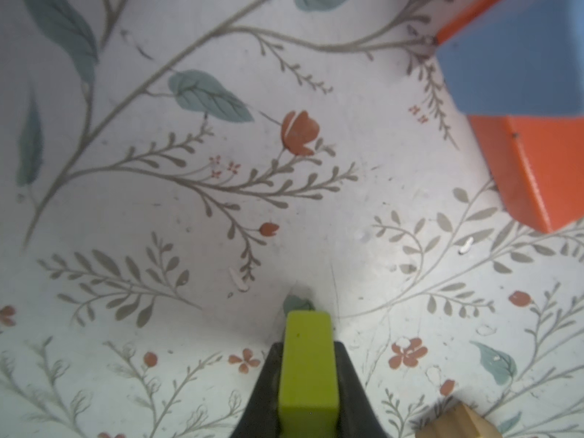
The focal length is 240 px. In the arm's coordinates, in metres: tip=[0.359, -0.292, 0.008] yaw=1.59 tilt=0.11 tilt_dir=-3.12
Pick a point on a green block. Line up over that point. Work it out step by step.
Green block: at (308, 375)
Going straight down, the gripper lands at: (308, 342)
Gap right in the picture ≈ 0.000 m
Gap up in the picture ≈ 0.019 m, ignoring height (the point only appears below the landing spot because of the viewpoint)
Picture right, in the arm's axes = (cos(yaw), sin(yaw)) = (cos(1.59), sin(1.59)) = (-0.019, 1.000)
Picture up, in the arm's axes = (-sin(yaw), cos(yaw)) = (-1.000, -0.019)
Move = gap right * picture right + gap up * picture up = 0.000 * (-0.019, 1.000) + 0.019 * (-1.000, -0.019) = (-0.019, 0.000) m
New position = tip + move = (0.359, -0.292) + (-0.019, 0.000) = (0.340, -0.292) m
Length of the move = sqrt((-0.019)^2 + 0.000^2) = 0.019 m
Already lined up (within 0.02 m)? 0.019 < 0.02, so yes
